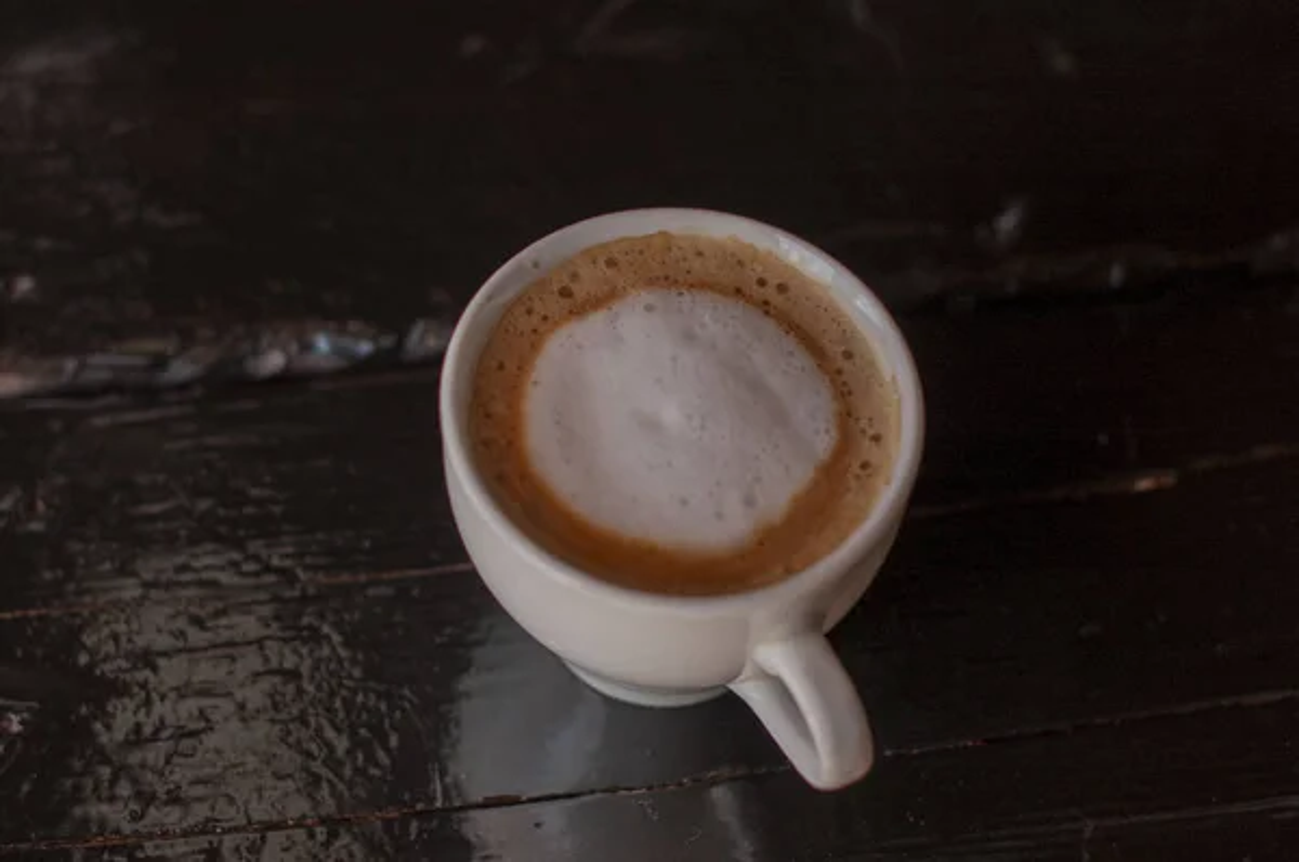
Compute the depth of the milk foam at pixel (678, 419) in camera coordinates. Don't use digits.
forty-three centimetres
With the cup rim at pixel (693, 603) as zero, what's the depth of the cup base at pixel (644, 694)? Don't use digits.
seven centimetres
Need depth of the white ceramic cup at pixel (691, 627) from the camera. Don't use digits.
forty-two centimetres
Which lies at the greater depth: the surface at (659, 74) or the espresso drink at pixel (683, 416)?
the surface at (659, 74)
